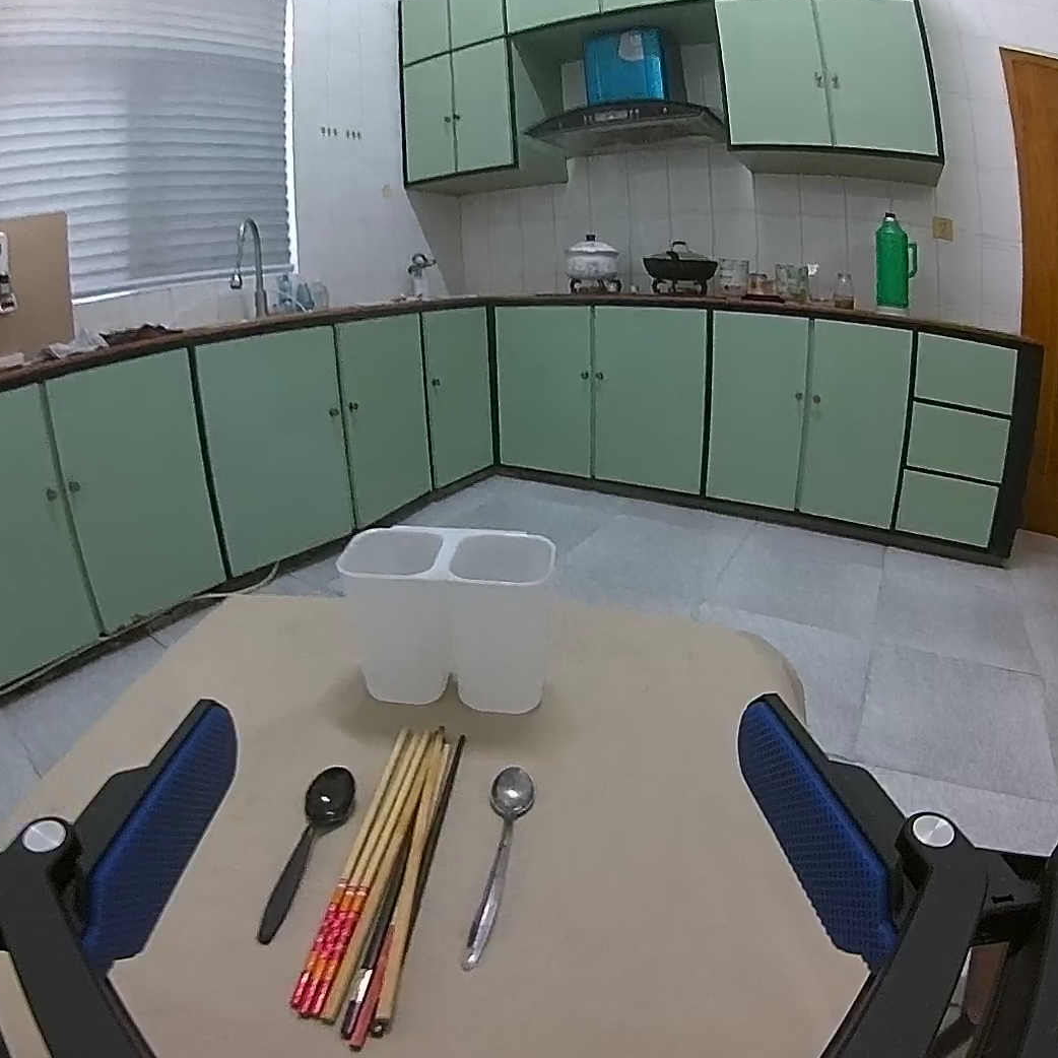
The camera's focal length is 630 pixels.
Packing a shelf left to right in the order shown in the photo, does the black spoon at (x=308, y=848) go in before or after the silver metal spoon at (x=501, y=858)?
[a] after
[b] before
b
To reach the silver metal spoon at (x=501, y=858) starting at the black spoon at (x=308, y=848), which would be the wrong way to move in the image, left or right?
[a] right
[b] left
b
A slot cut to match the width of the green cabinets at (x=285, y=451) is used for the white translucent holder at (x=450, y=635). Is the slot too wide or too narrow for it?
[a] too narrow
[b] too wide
b
